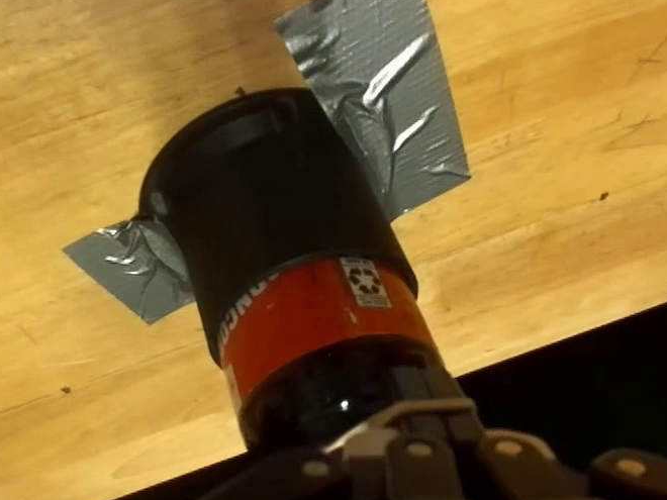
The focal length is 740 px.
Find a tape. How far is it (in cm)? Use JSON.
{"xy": [390, 88], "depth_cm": 28.0}
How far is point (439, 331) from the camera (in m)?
0.451
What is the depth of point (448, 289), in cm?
41.3
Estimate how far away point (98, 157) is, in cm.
26.9
